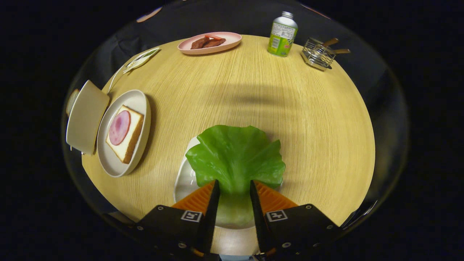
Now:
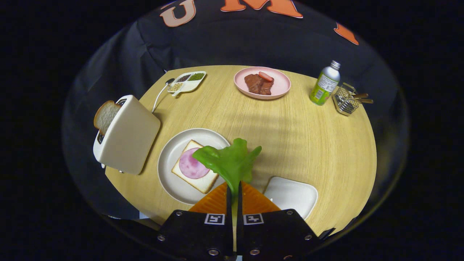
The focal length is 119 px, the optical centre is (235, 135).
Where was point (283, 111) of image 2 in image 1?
[228, 62]
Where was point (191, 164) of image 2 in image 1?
[116, 129]
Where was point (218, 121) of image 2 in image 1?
[152, 82]
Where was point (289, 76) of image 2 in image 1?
[246, 37]
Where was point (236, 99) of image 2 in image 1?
[176, 61]
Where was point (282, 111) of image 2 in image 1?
[226, 62]
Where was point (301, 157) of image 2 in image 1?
[247, 107]
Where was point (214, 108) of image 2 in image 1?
[152, 73]
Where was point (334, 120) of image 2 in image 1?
[302, 70]
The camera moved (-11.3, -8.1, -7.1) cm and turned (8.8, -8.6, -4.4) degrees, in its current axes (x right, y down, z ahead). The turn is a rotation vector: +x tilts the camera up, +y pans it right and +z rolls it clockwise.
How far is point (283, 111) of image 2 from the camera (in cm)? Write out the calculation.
Match in image 1: (228, 62)
Lens distortion: too large to triangulate
Depth ~ 32.9 cm
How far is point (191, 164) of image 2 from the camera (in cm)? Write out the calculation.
Match in image 1: (116, 129)
Lens distortion: too large to triangulate
Depth ~ 24.7 cm
